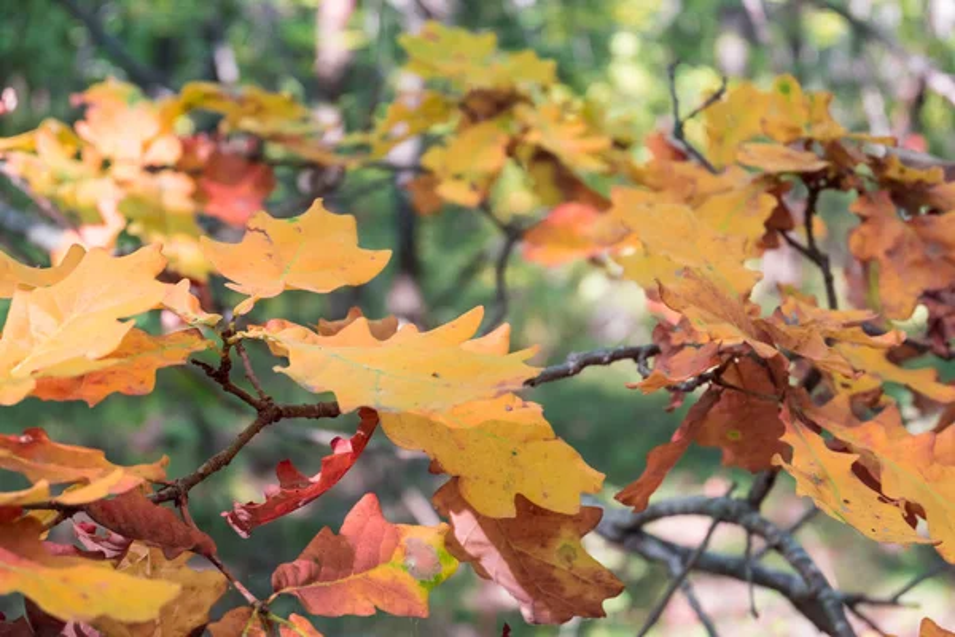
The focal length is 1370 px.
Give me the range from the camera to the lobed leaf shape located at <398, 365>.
52.3 centimeters

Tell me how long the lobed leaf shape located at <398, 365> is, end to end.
11.2 centimeters

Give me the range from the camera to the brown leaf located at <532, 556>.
59.0 centimeters

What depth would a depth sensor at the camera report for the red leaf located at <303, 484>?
58.0 centimeters

